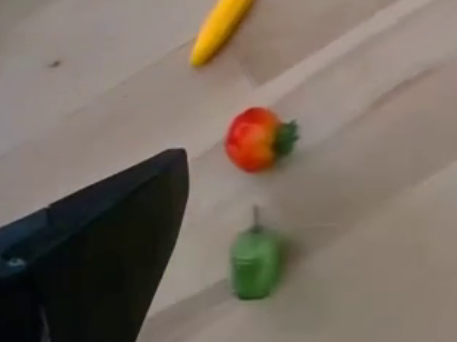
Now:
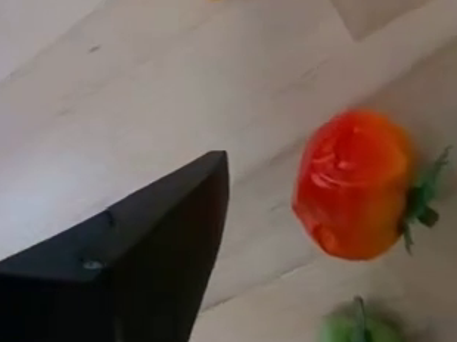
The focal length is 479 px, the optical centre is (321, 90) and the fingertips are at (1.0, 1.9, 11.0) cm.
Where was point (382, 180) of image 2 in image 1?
[265, 127]
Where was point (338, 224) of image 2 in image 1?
[247, 146]
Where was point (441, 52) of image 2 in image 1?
[292, 93]
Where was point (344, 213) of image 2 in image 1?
[249, 140]
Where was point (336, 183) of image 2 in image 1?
[246, 128]
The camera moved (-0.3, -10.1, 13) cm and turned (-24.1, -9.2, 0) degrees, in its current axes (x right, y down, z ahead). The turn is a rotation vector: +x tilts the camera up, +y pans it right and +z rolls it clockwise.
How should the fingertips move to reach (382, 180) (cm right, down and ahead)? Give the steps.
Same point in image 1: (265, 127)
Lens distortion: small
With the camera's turn undone = (265, 127) rotated by (24.1, 9.2, 0) degrees = (342, -81)
Disparity in y = -81 - 180 = -261 px
Pixels from centre = -81 - 90 = -171 px
Depth = (focal length * move down - pixels from centre * move ahead) / disparity = (479 * (-10.1) - (-171) * 13) / (-261) = (-4837.9 - (-2223)) / (-261) = -2614.9 / (-261) = 10.0 cm
Right of the camera = (x - centre x) * depth / focal length = (382 - 321) * 10.0 / 479 = 1.3 cm
Down from the camera = (y - centre y) * depth / focal length = (180 - 90) * 10.0 / 479 = 1.9 cm
Offset = (right, down, depth) - fingertips = (1.3, 1.9, 10.0) - (1.0, 1.9, 11.0) = (0.3, 0.0, -1.0) cm
Between the fingers? yes
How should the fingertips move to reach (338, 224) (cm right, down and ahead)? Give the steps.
Same point in image 1: (247, 146)
Lens distortion: small
With the camera's turn undone = (247, 146) rotated by (24.1, 9.2, 0) degrees = (324, -60)
Disparity in y = -60 - 224 = -284 px
Pixels from centre = -60 - 90 = -150 px
Depth = (focal length * move down - pixels from centre * move ahead) / disparity = (479 * (-10.1) - (-150) * 13) / (-284) = (-4837.9 - (-1950)) / (-284) = -2887.9 / (-284) = 10.2 cm
Right of the camera = (x - centre x) * depth / focal length = (338 - 321) * 10.2 / 479 = 0.4 cm
Down from the camera = (y - centre y) * depth / focal length = (224 - 90) * 10.2 / 479 = 2.9 cm
Offset = (right, down, depth) - fingertips = (0.4, 2.9, 10.2) - (1.0, 1.9, 11.0) = (-0.6, 1.0, -0.8) cm
Between the fingers? yes
